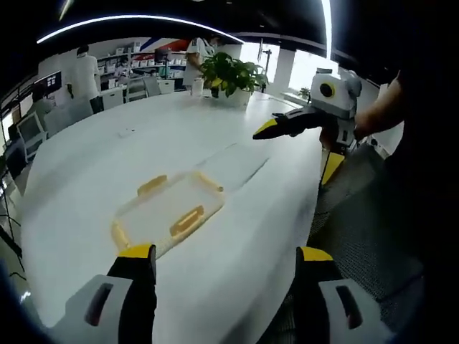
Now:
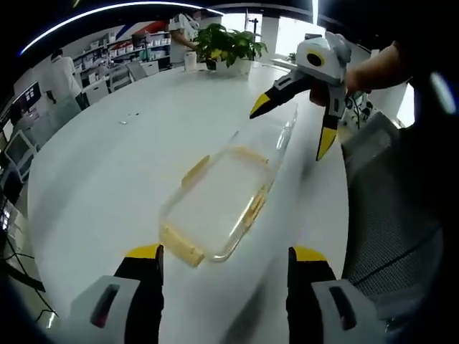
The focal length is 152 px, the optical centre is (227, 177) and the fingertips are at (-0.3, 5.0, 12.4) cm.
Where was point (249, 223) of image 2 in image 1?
[179, 237]
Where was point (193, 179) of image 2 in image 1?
[150, 193]
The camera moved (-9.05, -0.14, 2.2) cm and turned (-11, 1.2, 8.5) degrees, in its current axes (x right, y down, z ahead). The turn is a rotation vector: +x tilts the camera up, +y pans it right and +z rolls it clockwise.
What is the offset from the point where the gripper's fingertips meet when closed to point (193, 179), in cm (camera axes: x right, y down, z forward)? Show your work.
In image 1: (150, 193)
Lens distortion: too large to triangulate
Depth ≈ 23.5 cm
Right of the camera = (x − centre x) × depth ÷ focal length = (193 − 227) × 23.5 ÷ 152 = -5.3 cm
Down from the camera = (y − centre y) × depth ÷ focal length = (179 − 177) × 23.5 ÷ 152 = 0.3 cm
Offset = (right, down, depth) − fingertips = (-5.3, 0.3, 23.5) − (-0.3, 5.0, 12.4) = (-5.0, -4.7, 11.1) cm
Between the fingers? no
